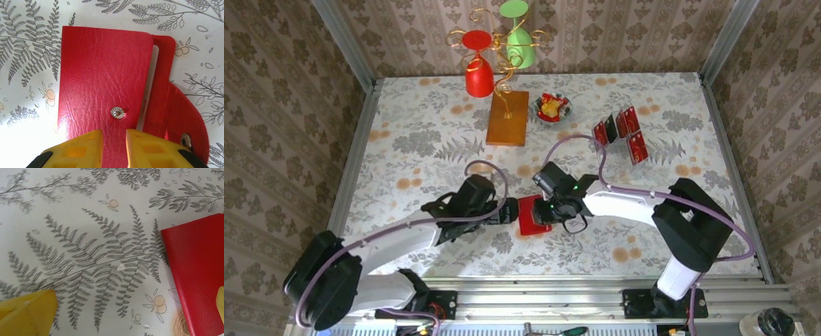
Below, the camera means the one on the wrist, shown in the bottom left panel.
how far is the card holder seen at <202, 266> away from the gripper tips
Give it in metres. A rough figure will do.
About 0.09 metres.

